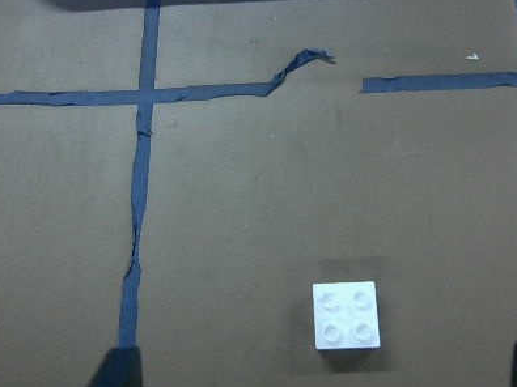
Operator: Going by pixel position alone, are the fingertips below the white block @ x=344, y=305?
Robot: yes
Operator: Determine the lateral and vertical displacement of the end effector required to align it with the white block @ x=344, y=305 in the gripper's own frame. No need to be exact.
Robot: right 0.02m and down 0.04m
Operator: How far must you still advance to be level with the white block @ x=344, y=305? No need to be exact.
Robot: 0.14m
